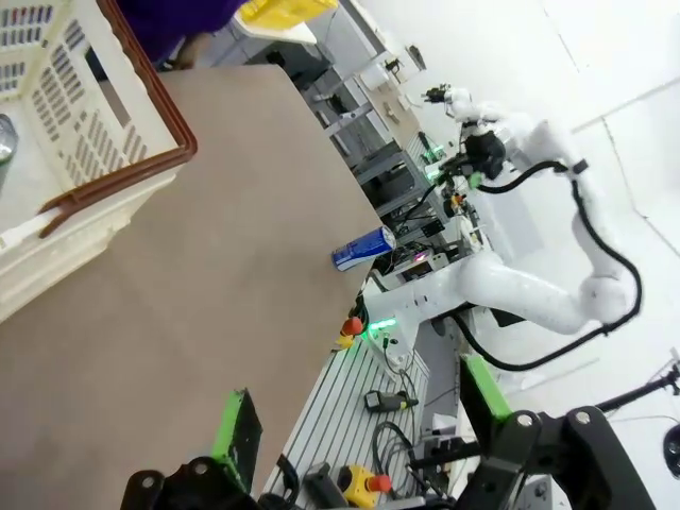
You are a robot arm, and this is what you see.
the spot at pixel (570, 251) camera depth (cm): 411.6
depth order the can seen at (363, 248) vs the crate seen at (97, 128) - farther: can
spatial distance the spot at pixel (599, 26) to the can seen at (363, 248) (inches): 173.4
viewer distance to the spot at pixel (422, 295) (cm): 98.4
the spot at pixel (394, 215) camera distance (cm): 285.0
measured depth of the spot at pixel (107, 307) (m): 0.360
